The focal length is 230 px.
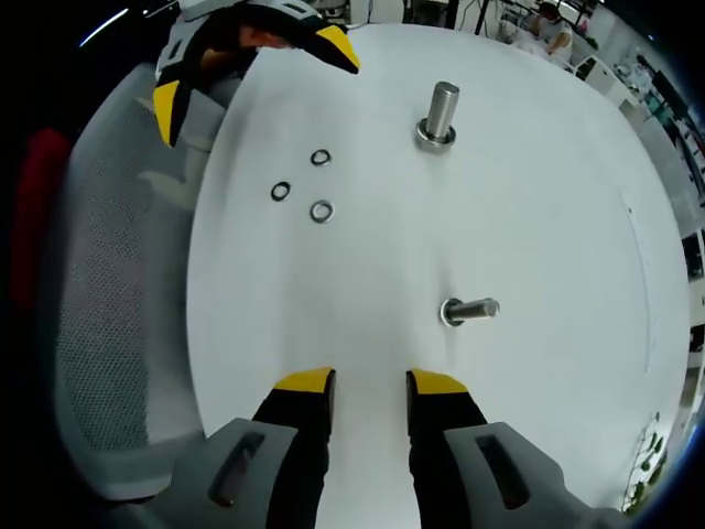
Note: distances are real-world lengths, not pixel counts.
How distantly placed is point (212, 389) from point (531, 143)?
15.91 inches

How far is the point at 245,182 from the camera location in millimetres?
186

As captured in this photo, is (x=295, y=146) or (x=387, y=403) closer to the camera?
(x=387, y=403)

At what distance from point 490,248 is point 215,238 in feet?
0.748

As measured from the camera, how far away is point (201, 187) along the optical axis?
0.191 meters

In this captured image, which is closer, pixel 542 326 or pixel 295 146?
pixel 542 326

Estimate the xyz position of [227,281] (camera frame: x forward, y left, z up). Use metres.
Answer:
(0.166, 0.106, -0.010)

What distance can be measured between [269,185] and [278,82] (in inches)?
7.45

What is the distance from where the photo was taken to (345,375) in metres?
0.146

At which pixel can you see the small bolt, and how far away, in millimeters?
[468, 311], 117 millimeters

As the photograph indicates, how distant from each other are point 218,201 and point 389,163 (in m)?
0.159

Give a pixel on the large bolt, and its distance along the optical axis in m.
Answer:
(441, 115), 0.143 m

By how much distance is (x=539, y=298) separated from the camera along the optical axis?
0.149m

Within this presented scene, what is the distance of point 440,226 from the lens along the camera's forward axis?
0.166m

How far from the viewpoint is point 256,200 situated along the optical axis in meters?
0.180

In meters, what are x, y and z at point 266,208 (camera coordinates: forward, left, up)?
(0.178, 0.078, 0.050)

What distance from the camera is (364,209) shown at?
17.2 cm

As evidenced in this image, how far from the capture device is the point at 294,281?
0.533 ft
